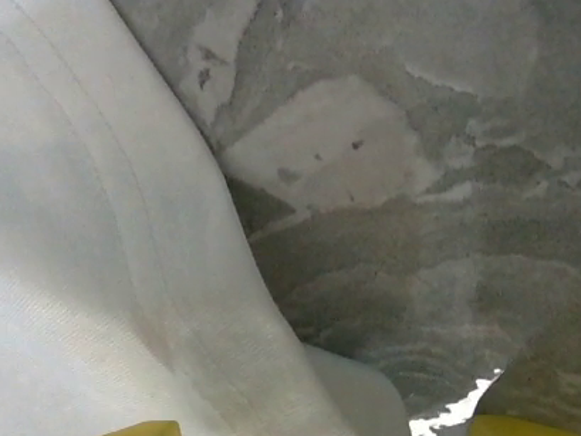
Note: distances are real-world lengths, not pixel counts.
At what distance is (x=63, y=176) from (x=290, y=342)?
0.182 ft

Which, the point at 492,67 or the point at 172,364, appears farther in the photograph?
the point at 172,364

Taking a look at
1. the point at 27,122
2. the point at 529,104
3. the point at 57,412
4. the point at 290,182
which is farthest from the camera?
the point at 57,412

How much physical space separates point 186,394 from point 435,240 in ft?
0.198

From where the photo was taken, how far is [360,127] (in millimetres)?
79

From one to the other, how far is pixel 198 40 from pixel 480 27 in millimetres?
42

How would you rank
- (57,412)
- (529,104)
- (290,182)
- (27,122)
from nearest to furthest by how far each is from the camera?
(529,104) < (290,182) < (27,122) < (57,412)

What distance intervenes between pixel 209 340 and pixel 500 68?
0.069 metres

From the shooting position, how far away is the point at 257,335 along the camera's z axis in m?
0.101

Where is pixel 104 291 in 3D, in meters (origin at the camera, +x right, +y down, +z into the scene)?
(-0.038, 0.015, 0.116)

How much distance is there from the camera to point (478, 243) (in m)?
0.077

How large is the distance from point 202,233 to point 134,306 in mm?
25

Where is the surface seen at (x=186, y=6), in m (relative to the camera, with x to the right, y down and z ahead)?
(-0.015, -0.031, 0.084)

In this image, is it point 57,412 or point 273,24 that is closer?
point 273,24

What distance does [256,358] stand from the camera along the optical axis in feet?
0.332

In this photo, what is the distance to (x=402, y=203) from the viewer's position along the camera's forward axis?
8.0 cm

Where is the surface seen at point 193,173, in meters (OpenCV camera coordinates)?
(-0.016, -0.007, 0.095)

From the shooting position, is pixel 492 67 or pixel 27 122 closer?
pixel 492 67

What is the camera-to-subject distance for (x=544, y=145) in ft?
0.224

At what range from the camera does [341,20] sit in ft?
0.243

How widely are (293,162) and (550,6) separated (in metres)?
0.041

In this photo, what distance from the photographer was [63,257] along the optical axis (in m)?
0.120

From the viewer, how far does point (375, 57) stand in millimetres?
74
